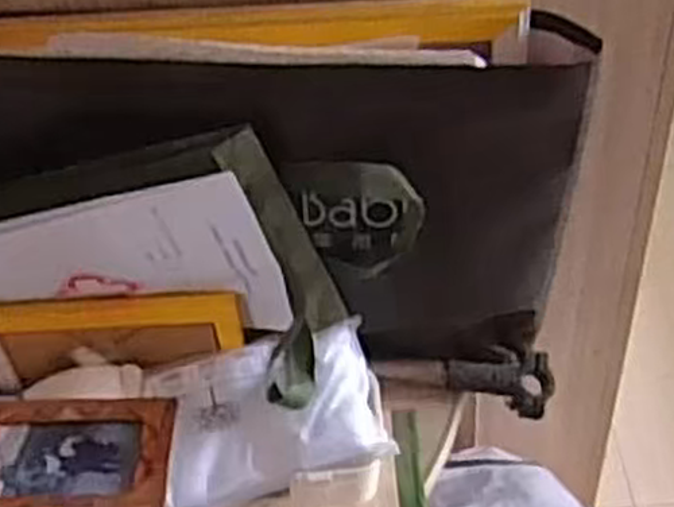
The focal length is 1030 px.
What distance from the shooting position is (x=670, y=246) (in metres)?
1.821

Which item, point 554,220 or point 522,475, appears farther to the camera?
point 522,475

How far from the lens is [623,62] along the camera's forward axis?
2.682ft

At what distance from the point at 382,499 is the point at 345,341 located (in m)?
0.132

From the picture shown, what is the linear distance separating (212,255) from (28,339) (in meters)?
0.190

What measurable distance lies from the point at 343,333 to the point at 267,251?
0.115m

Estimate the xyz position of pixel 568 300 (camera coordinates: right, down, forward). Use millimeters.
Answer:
(230, 46, 1020)

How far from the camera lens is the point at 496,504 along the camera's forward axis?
0.958 metres

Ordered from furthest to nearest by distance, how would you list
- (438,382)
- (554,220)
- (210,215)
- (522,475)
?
(522,475) → (438,382) → (554,220) → (210,215)

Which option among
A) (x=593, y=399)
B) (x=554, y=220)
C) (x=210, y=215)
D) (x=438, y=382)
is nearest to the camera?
(x=210, y=215)

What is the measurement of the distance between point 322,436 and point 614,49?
377mm

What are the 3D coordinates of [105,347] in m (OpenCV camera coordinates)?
(-0.184, 0.075, 0.821)

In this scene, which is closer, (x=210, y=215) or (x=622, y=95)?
(x=210, y=215)

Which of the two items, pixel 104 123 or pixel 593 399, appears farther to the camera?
pixel 593 399

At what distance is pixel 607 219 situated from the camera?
94.2 centimetres

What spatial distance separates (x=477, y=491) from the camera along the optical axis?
97.1 cm

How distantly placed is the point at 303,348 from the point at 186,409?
4.04 inches

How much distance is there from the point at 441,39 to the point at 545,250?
7.24 inches

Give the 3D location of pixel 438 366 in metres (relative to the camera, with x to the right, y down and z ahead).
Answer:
(0.089, 0.098, 0.896)

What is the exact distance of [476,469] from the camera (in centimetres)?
100.0

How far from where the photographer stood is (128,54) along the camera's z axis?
28.05 inches

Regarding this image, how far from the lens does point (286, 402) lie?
78.5cm

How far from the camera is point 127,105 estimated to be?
2.412ft
